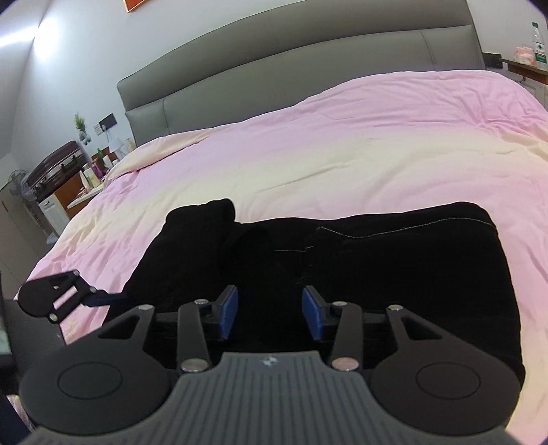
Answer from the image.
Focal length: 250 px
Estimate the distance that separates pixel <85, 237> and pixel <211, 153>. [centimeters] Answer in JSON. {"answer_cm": 49.0}
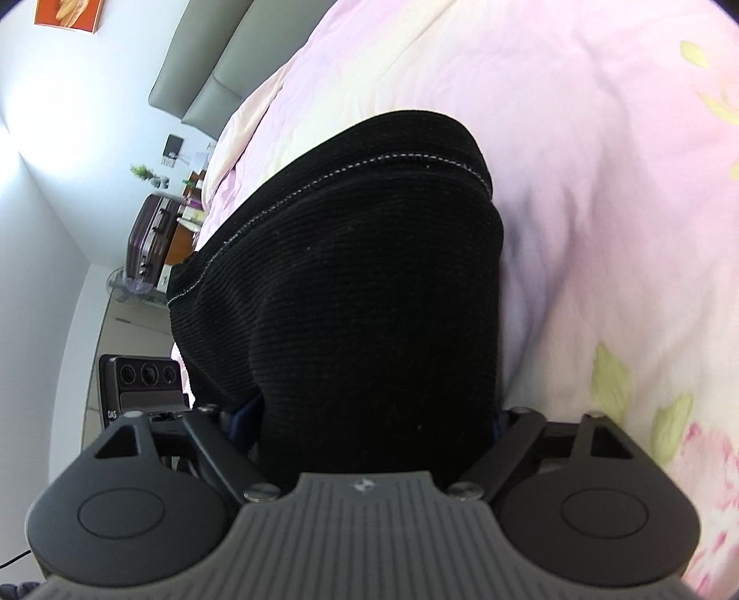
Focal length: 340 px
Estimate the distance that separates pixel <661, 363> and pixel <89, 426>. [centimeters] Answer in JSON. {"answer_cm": 332.7}
